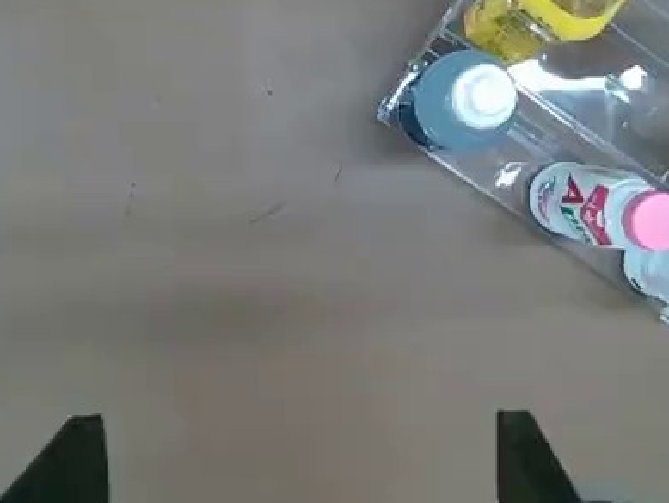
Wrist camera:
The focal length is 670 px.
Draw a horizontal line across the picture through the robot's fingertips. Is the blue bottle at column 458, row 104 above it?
yes
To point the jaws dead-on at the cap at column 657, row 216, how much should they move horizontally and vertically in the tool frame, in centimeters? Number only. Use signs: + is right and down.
+21.3, -0.1
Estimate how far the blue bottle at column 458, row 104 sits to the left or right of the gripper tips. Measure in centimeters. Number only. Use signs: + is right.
+7.7
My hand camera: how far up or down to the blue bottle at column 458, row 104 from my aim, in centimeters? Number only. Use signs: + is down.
-7.3
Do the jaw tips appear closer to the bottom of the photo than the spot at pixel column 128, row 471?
no
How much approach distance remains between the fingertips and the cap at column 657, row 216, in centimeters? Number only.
28.3
